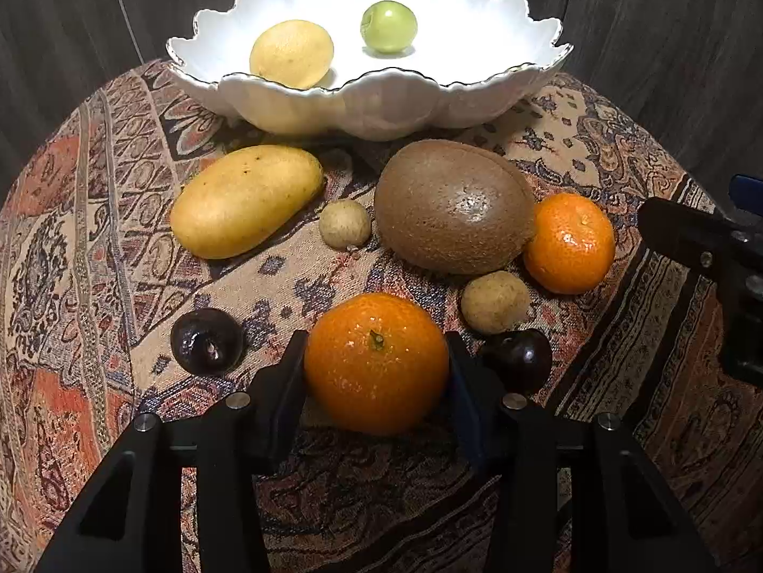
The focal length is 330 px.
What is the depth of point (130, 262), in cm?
14.5
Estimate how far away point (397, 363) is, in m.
0.089
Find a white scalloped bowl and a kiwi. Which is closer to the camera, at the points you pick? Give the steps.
White scalloped bowl: at (479, 54), depth: about 23.1 cm
Kiwi: at (452, 207), depth: about 10.7 cm
Comparison: 10.7 < 23.1
Closer: kiwi
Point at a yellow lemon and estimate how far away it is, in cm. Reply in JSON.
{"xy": [292, 54], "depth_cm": 17.4}
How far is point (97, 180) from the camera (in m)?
0.182
